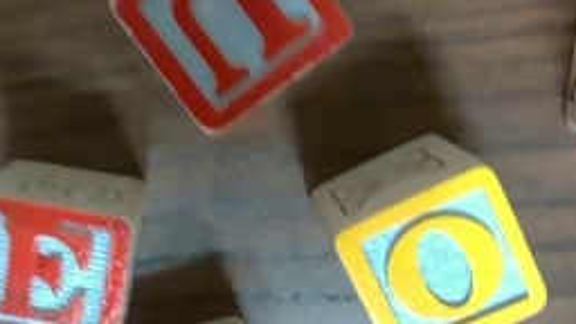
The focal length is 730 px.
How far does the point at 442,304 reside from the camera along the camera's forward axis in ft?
0.451

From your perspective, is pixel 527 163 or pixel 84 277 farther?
pixel 527 163

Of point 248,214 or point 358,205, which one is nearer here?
point 358,205

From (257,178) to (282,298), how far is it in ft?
0.092

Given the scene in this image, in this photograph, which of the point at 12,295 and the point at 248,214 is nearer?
the point at 12,295

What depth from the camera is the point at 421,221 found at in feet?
0.439

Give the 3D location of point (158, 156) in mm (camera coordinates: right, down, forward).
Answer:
(-28, -1, 156)

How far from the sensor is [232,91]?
0.125 metres

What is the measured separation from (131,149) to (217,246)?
0.029 m

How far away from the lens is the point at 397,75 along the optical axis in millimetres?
159

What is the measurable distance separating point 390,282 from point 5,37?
91 mm

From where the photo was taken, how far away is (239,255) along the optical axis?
163 millimetres

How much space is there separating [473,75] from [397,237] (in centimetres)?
4.4

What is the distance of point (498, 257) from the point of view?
0.449 ft

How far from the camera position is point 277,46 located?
0.125 m

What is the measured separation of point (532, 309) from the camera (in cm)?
14.0

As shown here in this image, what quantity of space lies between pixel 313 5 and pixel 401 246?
0.044 meters

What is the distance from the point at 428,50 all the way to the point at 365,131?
0.066 feet

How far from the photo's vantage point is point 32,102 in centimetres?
15.1

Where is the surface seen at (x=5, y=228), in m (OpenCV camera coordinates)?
(-0.051, 0.012, 0.125)

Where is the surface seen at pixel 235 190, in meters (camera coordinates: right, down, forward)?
(-0.012, 0.006, 0.160)
